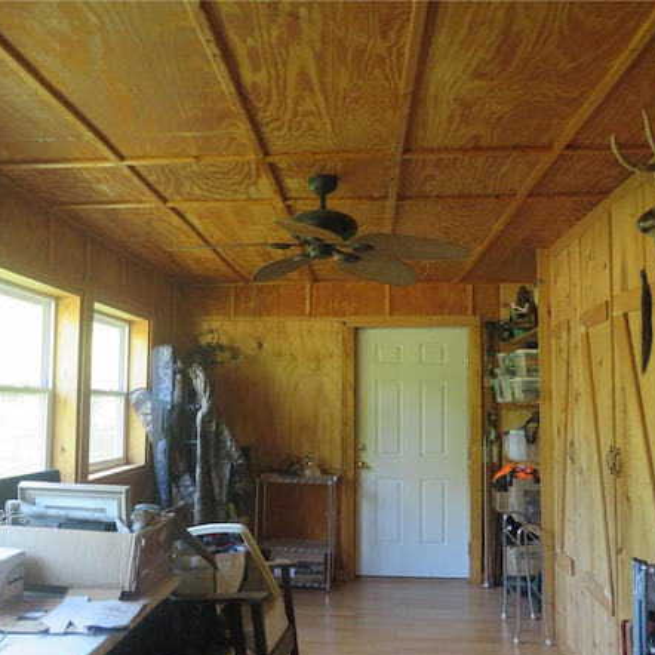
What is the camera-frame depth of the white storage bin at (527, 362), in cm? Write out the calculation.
Edge pixels: (527, 348), (527, 376)
Physical size across the view ≈ 20.0 cm
Size in pixels = 376 − 348 = 28 px
Focal length ≈ 570 px
Depth = focal length × physical size ÷ size in pixels = 570 × 20.0 ÷ 28 = 407.1 cm
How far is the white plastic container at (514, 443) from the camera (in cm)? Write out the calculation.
Edge pixels: (515, 428), (515, 462)
Physical size across the view ≈ 24.3 cm
Size in pixels = 462 − 428 = 34 px
Depth = focal length × physical size ÷ size in pixels = 570 × 24.3 ÷ 34 = 407.4 cm
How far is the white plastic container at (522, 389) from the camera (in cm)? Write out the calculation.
Edge pixels: (511, 389), (539, 389)
Physical size across the view ≈ 19.7 cm
Size in pixels = 539 − 511 = 28 px
Depth = focal length × physical size ÷ size in pixels = 570 × 19.7 ÷ 28 = 401.0 cm
